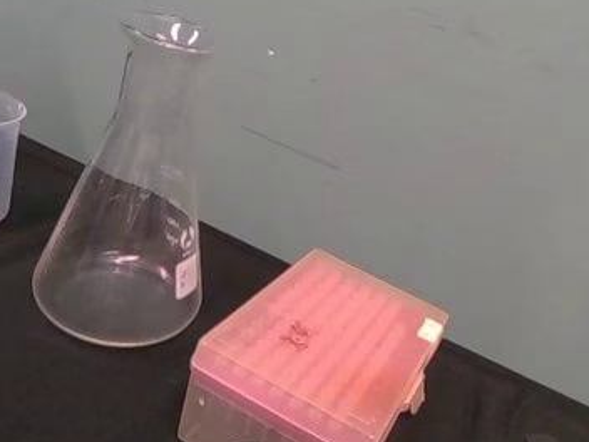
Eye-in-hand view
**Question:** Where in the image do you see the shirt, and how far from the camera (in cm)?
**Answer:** Not in this picture

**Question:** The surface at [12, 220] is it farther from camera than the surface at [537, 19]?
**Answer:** No

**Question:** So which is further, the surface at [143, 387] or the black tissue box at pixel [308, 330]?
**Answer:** No black tissue box in this image

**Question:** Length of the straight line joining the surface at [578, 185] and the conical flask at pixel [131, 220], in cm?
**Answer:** 42 cm

